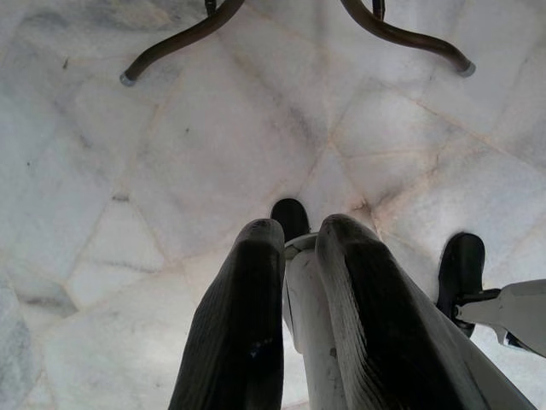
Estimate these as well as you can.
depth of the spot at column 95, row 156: 65cm.
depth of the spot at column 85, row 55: 65cm.
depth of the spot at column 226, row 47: 63cm.
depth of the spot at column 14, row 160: 66cm.
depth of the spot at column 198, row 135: 64cm.
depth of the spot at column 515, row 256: 63cm.
